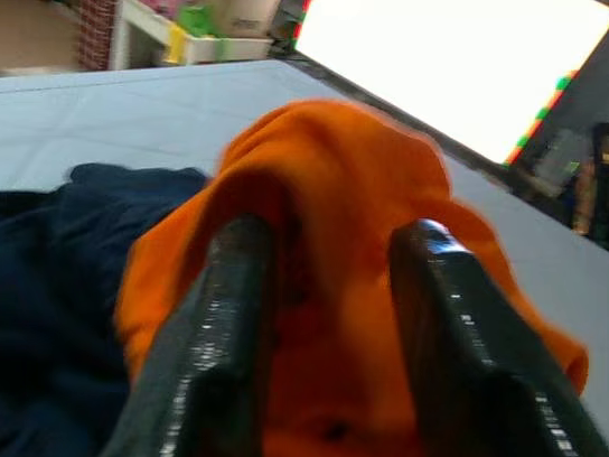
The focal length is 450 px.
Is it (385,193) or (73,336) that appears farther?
(73,336)

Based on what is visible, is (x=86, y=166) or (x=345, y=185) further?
(x=86, y=166)

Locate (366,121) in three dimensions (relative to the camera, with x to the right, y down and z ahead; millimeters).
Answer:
(15, -25, 107)

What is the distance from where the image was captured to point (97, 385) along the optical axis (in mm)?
176

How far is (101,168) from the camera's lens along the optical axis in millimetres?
307

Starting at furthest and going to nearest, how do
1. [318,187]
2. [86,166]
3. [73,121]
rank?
[73,121], [86,166], [318,187]

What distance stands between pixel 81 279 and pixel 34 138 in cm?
22.7

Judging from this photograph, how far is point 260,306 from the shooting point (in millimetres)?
69

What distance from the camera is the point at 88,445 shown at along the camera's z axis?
165 millimetres

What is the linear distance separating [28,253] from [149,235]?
0.081 meters

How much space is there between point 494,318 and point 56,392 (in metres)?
0.172

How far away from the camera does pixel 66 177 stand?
337mm

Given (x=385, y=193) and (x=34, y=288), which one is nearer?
(x=385, y=193)

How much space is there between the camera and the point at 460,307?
0.221 feet

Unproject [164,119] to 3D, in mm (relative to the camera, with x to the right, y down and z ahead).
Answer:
(-142, -110, 457)

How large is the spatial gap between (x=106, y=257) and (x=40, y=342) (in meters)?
0.041

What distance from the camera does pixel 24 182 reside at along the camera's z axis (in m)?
0.317

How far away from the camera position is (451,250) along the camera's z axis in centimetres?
8.2

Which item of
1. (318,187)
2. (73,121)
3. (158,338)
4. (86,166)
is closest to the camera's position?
(158,338)

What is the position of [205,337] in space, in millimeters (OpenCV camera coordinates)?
(-13, 15, 61)

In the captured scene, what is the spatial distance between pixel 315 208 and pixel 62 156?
32.7 centimetres

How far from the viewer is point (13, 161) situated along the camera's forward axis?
1.080 feet

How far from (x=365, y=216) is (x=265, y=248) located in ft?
0.092
